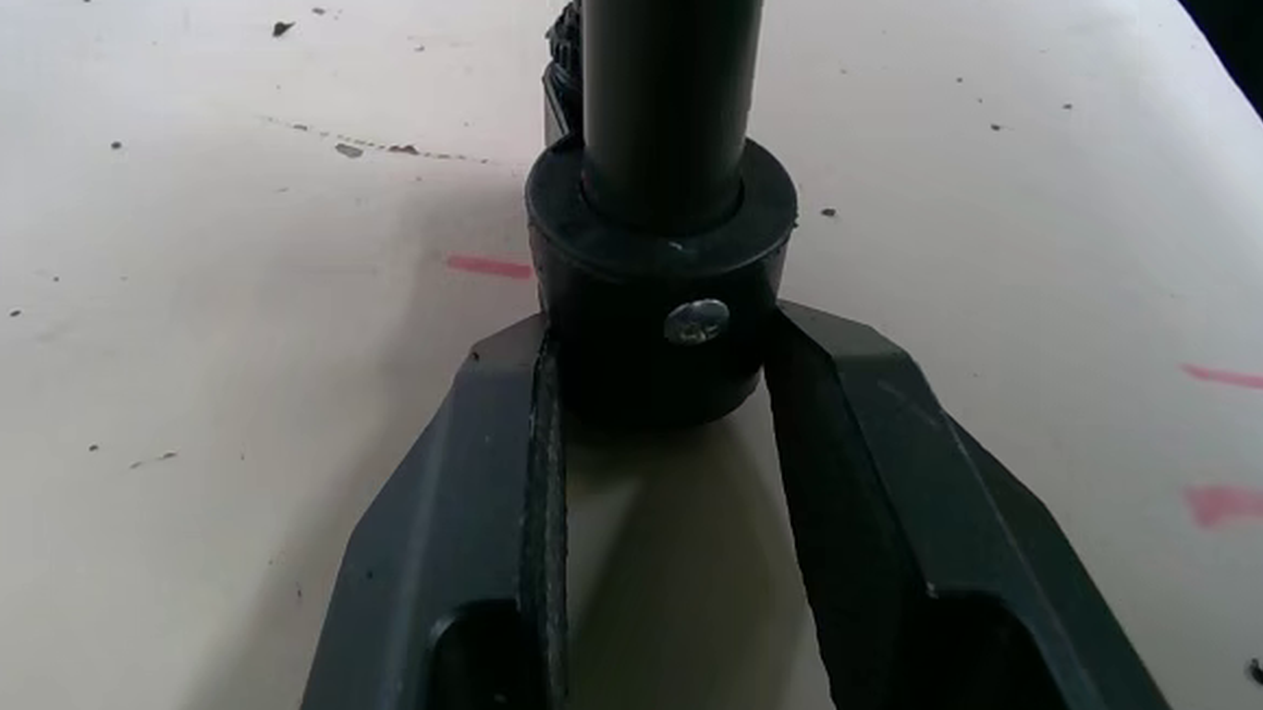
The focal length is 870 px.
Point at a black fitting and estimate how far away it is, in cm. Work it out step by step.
Location: (656, 316)
Endpoints: (540, 281), (777, 290)
Apparent size = sqrt((777 - 540)**2 + (290 - 281)**2) = 237 px
Real size ~ 2.3 cm
Depth = focal length * real size / apparent size = 870 * 2.3 / 237 = 8.4 cm
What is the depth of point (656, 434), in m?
0.101
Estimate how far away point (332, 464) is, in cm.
9.7
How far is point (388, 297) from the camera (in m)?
0.113
